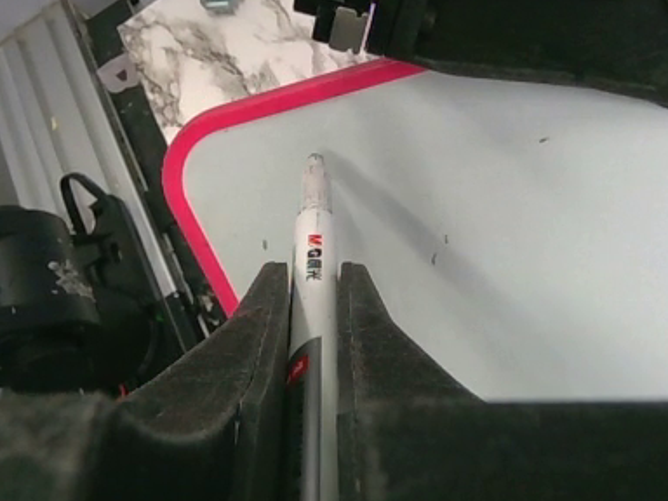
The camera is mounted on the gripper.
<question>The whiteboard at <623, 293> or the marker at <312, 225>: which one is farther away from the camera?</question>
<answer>the whiteboard</answer>
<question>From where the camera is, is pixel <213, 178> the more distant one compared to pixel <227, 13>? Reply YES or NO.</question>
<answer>NO</answer>
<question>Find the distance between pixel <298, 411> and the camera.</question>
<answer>around 93mm</answer>
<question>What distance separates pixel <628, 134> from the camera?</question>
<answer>around 178mm</answer>
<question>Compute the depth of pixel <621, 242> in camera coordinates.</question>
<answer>around 192mm</answer>
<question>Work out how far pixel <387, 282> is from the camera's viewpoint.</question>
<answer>around 195mm</answer>
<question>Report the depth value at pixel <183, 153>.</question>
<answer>around 192mm</answer>
